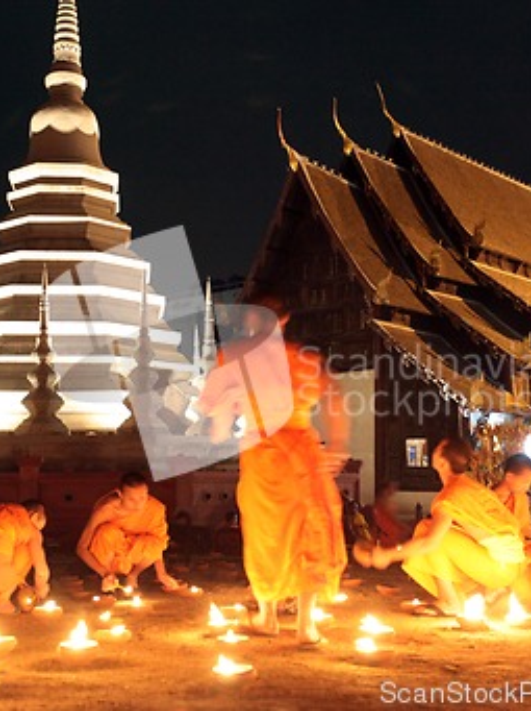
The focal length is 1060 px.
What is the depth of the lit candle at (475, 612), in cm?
788.3
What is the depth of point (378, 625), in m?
7.301
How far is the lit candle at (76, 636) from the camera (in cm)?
658.4
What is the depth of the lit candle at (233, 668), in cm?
576.6
